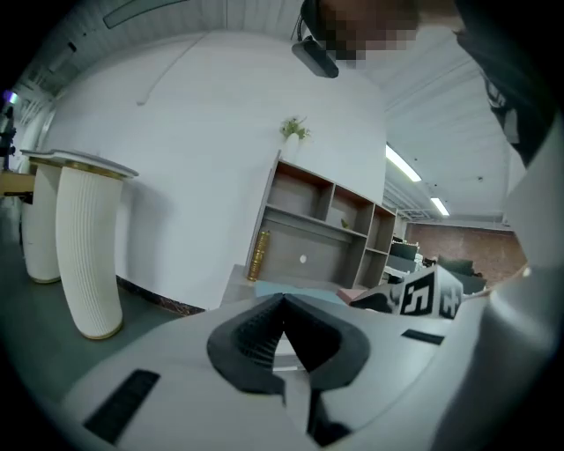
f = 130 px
Q: Determine the distance from the point at [293, 130] to the spot at [356, 169].
A: Around 20 inches
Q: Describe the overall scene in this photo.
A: A wide-angle view shows a dark gripper above a pale surface inside a room with white walls. Behind it stands a grey and brown shelf unit with a plant on top, and to the left is a table on thick white ribbed legs. Ceiling lights, a brick-coloured wall and dark furniture can be seen in the background on the right.
Q: The spot at [356, 169] — depth?
A: Around 32 inches
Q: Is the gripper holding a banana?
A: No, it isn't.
Q: Guess how far the spot at [197, 211] is from the lens.
A: Around 25 inches
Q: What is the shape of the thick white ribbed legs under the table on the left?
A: Rounded columns
